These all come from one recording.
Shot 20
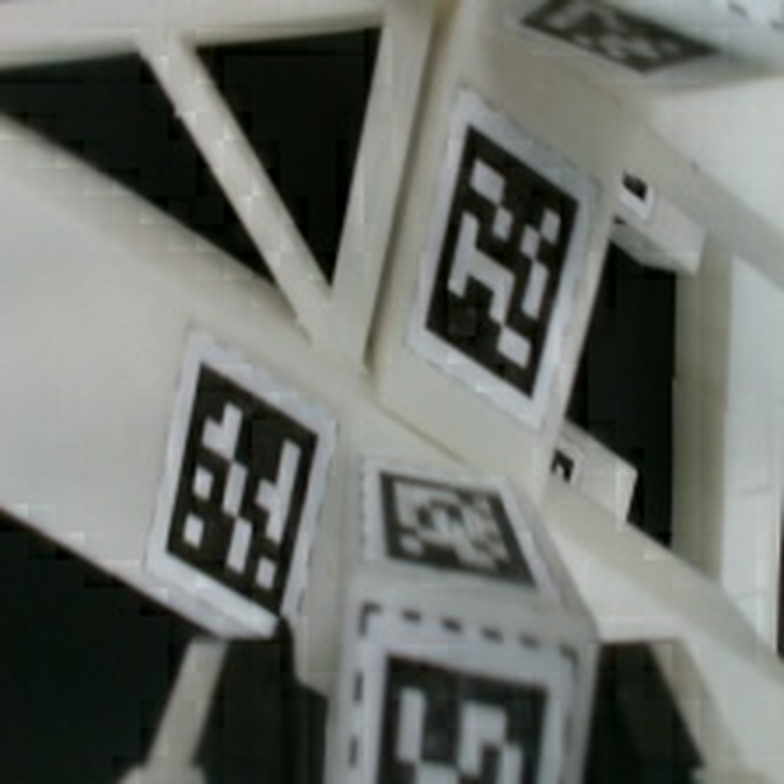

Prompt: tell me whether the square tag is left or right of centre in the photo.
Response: Left.

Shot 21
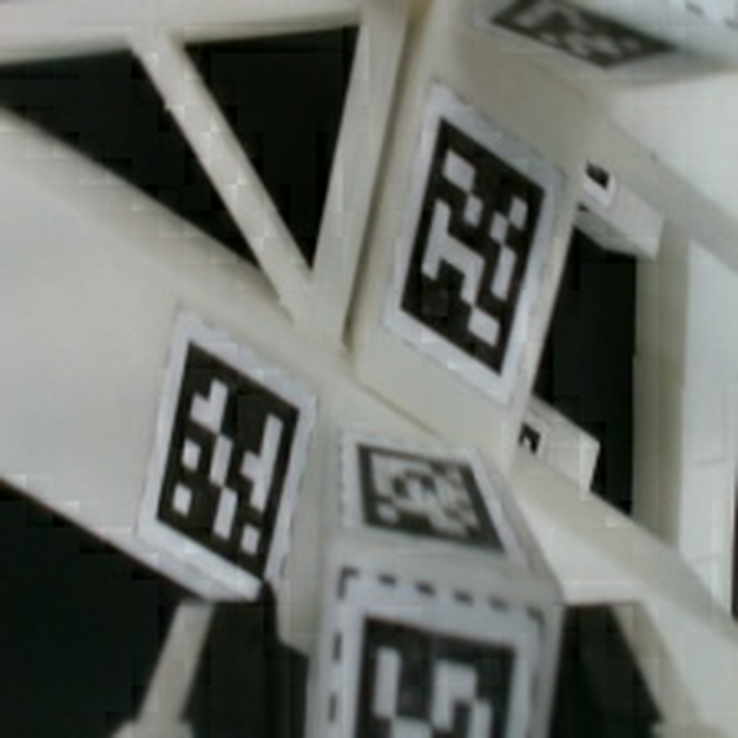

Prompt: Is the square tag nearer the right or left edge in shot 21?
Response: Left.

